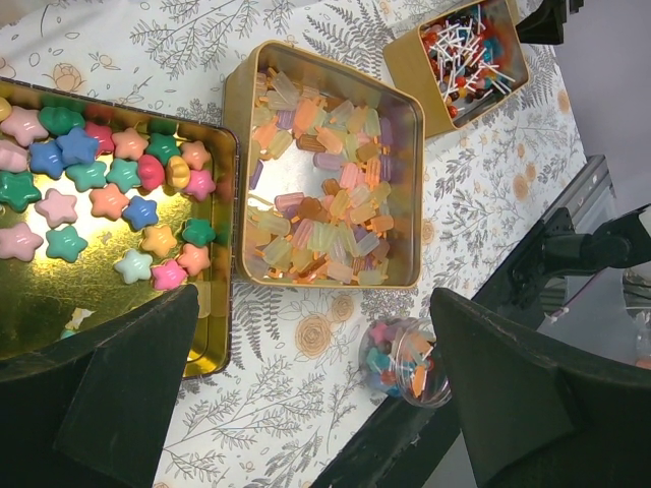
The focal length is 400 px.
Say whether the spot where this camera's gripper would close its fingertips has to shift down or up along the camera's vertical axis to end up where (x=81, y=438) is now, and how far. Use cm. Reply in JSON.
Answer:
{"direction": "down", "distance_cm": 2.0}

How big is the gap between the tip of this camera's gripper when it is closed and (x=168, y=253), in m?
0.178

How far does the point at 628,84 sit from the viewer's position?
65.3cm

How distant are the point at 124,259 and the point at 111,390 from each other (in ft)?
0.667

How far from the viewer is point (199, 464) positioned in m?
0.309

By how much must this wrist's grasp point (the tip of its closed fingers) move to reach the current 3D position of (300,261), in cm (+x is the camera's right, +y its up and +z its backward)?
(-1.3, 0.6, -19.5)

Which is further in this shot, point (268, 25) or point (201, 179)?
point (268, 25)

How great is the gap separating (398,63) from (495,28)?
199mm

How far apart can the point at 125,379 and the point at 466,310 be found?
9.4cm

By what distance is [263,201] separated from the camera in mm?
339

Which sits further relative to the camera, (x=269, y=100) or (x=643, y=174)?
(x=643, y=174)

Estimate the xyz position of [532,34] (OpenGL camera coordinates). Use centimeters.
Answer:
(28.2, 28.0, -51.7)

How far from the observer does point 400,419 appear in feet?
1.417

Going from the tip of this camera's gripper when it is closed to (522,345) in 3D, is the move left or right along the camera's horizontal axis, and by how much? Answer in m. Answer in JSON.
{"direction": "right", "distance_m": 0.048}

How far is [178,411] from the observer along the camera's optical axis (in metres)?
0.301

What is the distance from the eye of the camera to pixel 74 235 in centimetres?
25.6

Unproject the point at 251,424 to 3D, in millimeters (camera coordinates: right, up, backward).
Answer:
(-55, -149, -335)

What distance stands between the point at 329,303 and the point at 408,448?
199mm

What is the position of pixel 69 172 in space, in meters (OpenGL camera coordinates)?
(-0.159, 0.049, -0.254)

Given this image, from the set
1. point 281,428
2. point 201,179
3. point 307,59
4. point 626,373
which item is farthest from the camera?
point 281,428

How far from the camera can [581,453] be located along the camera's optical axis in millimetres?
66

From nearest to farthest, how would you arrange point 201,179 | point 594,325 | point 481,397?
point 481,397 → point 201,179 → point 594,325

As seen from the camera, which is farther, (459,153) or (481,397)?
(459,153)

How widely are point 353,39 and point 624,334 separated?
78.8cm

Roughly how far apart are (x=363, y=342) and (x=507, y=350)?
0.320 m

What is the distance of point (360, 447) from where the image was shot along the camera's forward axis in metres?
0.400

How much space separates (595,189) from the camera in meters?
0.730
